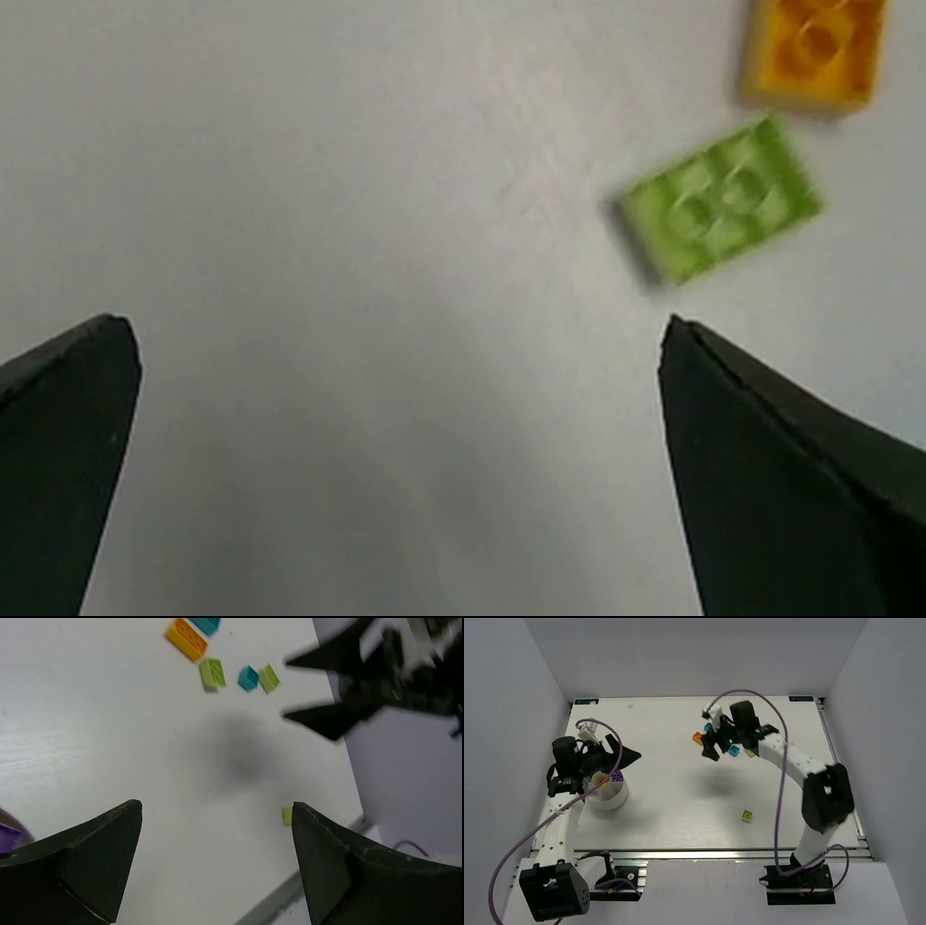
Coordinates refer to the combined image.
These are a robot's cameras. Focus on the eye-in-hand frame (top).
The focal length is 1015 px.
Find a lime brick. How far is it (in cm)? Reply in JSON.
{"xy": [720, 199], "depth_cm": 27.2}
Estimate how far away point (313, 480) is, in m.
0.289
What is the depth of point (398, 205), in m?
0.293
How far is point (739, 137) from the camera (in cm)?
27.2
